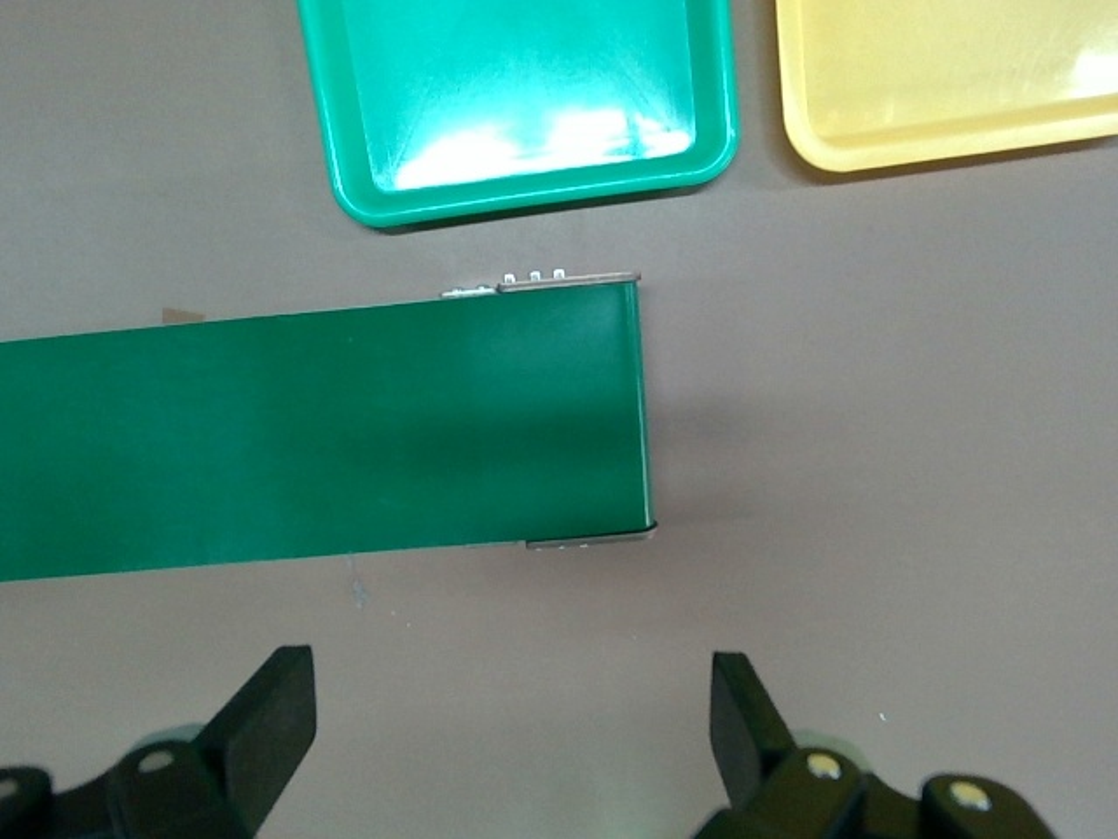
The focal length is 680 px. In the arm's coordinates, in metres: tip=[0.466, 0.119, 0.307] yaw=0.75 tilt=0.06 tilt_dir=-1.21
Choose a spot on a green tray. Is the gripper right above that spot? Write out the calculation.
Green tray: at (463, 105)
Spot straight below the gripper: (550, 453)
Offset right in the image ≈ -0.055 m
Offset up in the image ≈ 0.212 m
Image right, in the arm's axes = (cos(yaw), sin(yaw)) = (cos(0.75), sin(0.75)) = (0.732, 0.682)
Image up, in the arm's axes = (-sin(yaw), cos(yaw)) = (-0.682, 0.732)
Move = offset right × image right + offset up × image up = -0.055 × (0.732, 0.682) + 0.212 × (-0.682, 0.732) = (-0.185, 0.118) m
Target = tip + move = (0.466, 0.119) + (-0.185, 0.118) = (0.281, 0.237) m
Length of the move = √((-0.185)² + 0.118²) = 0.219 m
Lined up (within 0.02 m)? 0.219 ≥ 0.02, so no
